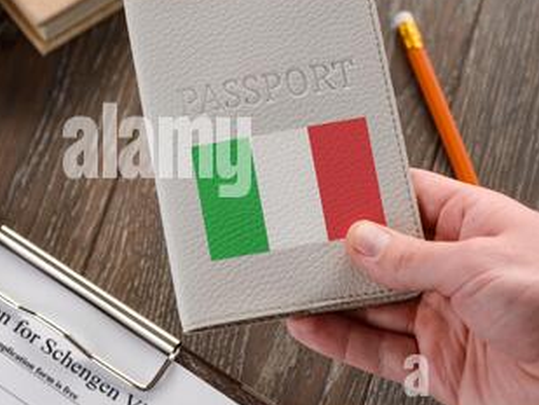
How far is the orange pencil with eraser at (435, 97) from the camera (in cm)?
57.9
